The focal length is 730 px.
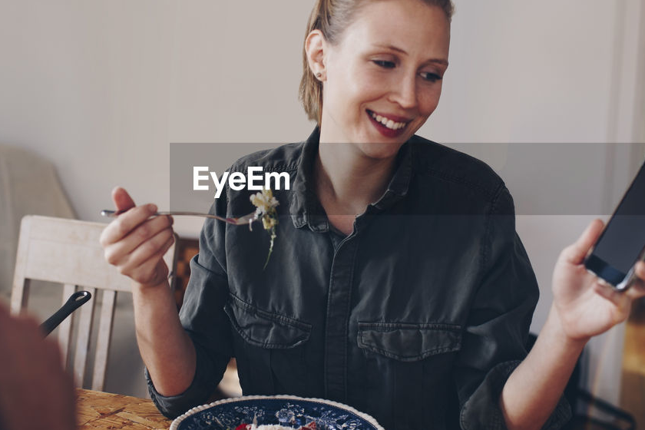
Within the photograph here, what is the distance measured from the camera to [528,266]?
1189 millimetres

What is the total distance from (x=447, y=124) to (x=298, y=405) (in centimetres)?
162

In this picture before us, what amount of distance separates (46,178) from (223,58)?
821mm

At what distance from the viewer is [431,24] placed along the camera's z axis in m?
1.16

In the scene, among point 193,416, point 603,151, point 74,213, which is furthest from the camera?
point 74,213

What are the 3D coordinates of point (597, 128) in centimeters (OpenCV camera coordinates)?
(89, -28, 238)

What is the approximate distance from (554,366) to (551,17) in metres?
1.70

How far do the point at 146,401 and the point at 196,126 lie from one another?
5.55ft

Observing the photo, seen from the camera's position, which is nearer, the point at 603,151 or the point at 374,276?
the point at 374,276

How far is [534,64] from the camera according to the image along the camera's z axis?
2386 mm

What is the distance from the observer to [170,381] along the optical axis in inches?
42.5

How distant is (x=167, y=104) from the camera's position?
8.86 feet

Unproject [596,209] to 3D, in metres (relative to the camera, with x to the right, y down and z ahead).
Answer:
(0.90, -0.02, 2.41)

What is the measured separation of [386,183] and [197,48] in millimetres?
1592

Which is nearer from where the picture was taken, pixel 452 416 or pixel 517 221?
pixel 452 416

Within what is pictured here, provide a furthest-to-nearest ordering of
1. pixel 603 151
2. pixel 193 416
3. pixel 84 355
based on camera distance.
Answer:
pixel 603 151
pixel 84 355
pixel 193 416

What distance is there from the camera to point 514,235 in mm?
1192

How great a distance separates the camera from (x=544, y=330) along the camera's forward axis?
93cm

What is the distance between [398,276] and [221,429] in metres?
0.39

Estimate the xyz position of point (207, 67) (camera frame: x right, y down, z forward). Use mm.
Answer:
(-419, -537, 2653)

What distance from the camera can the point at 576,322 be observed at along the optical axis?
0.87 m

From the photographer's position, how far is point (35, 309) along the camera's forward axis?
2.36 m

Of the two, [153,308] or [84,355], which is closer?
[153,308]
